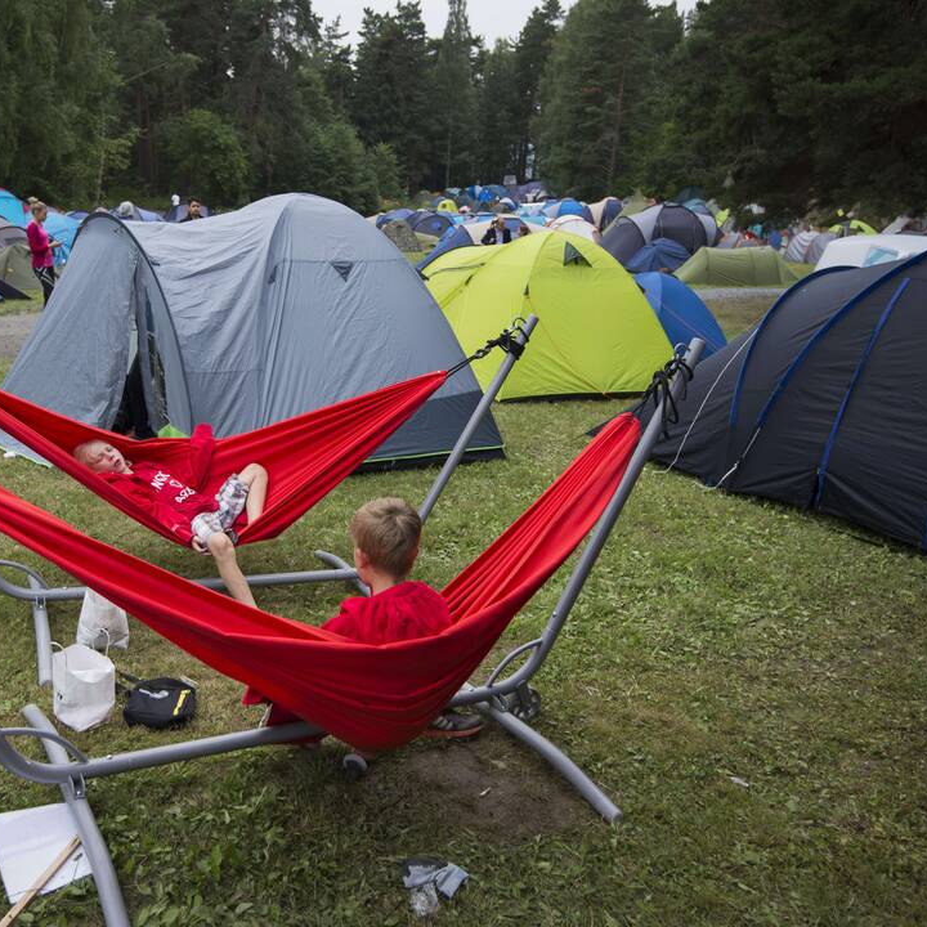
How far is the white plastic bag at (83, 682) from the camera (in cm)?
287.5
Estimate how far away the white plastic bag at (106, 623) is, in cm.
334.4
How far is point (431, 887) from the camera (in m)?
2.21
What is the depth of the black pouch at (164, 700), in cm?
293.2
